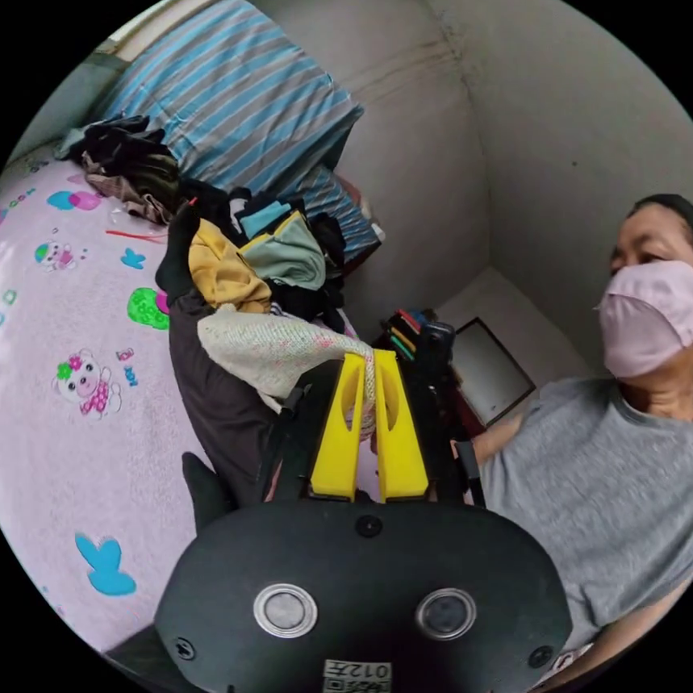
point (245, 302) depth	70cm
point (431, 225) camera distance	245cm
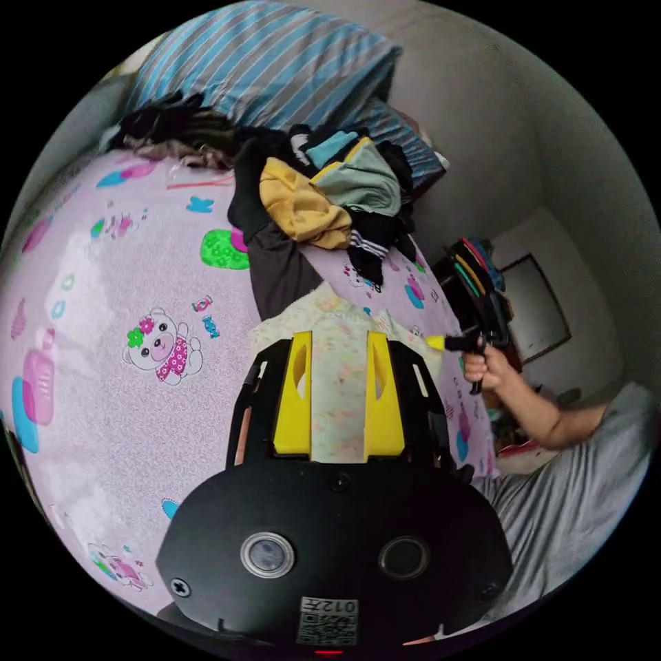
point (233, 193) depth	48cm
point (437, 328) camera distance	89cm
